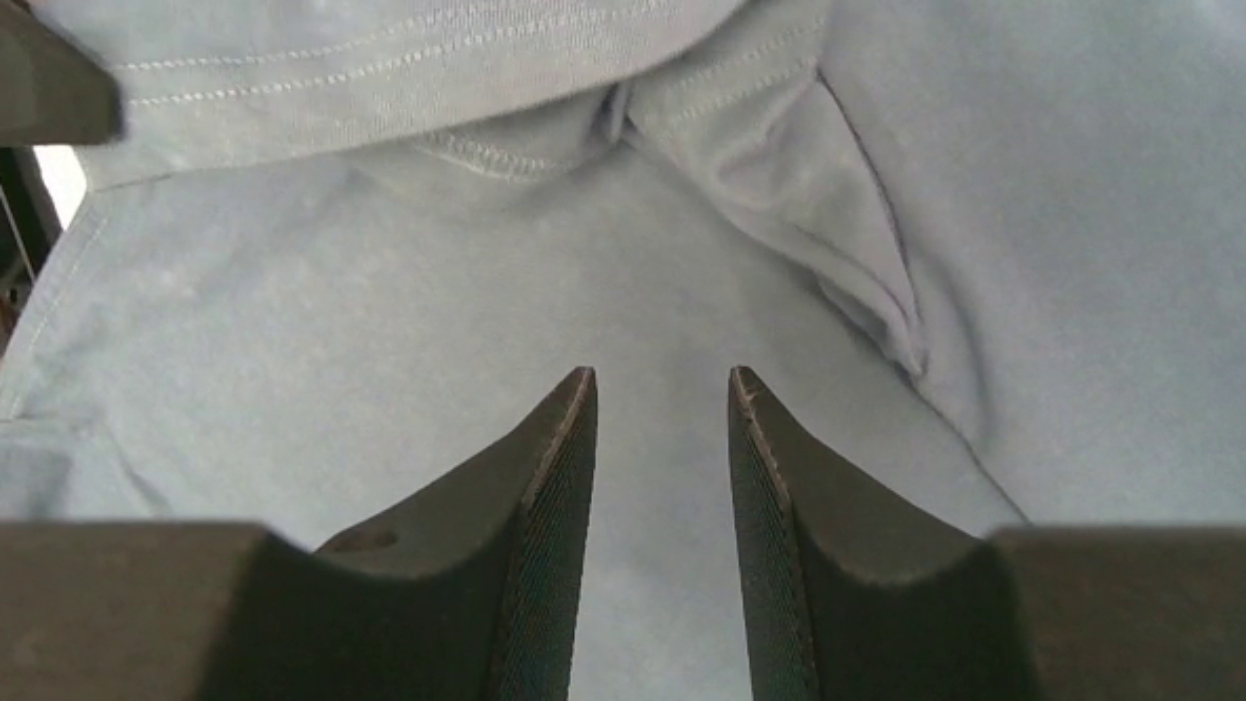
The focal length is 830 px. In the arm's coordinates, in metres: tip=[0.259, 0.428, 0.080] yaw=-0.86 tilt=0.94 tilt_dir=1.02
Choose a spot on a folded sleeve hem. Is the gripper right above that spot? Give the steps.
Folded sleeve hem: pixel (478, 59)
Going straight down, the gripper lands at: (758, 358)
Error right in the image ~ -0.033 m
Error up in the image ~ 0.060 m
Image right, in the arm's axes = (cos(yaw), sin(yaw)) = (cos(-0.86), sin(-0.86)) = (0.652, -0.758)
Image up, in the arm's axes = (-sin(yaw), cos(yaw)) = (0.758, 0.652)
Move = error right * image right + error up * image up = -0.033 * (0.652, -0.758) + 0.060 * (0.758, 0.652) = (0.024, 0.064) m
New position = tip + move = (0.259, 0.428) + (0.024, 0.064) = (0.283, 0.492) m
Distance to move = sqrt(0.024**2 + 0.064**2) = 0.068 m
Lined up (within 0.02 m)? 0.068 >= 0.02, so no
